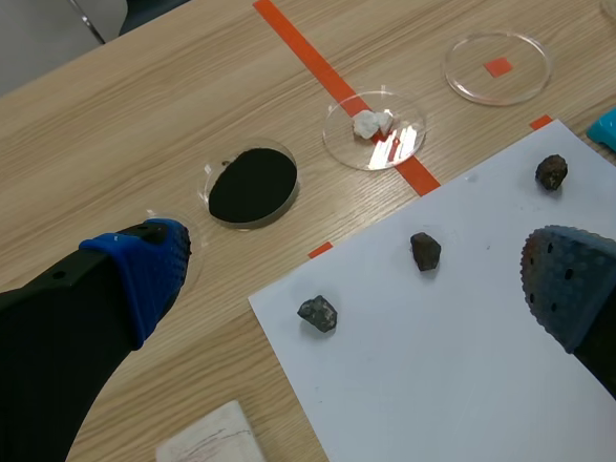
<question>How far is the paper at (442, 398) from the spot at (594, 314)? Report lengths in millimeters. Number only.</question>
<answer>203</answer>
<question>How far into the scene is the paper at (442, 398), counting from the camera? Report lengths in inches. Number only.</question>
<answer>10.3</answer>
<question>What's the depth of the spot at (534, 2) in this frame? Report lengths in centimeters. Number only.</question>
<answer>41.0</answer>
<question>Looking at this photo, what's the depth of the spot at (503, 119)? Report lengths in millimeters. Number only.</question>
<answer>353</answer>
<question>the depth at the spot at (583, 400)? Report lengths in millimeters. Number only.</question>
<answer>248</answer>
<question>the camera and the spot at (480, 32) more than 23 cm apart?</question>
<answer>Yep.</answer>
